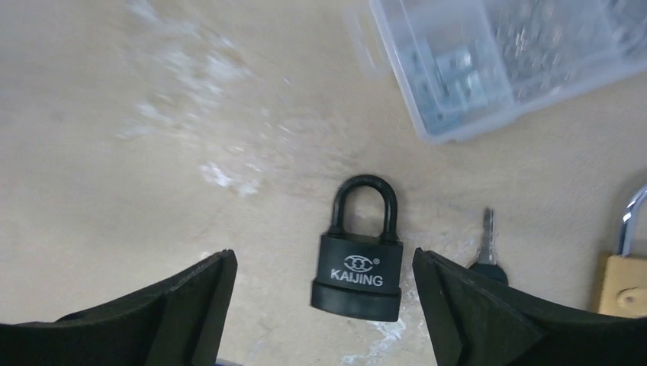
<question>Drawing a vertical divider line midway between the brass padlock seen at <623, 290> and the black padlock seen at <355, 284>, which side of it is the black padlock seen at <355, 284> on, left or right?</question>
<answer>Left.</answer>
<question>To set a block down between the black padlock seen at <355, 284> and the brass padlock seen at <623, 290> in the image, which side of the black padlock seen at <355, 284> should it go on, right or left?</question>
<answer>Right.</answer>
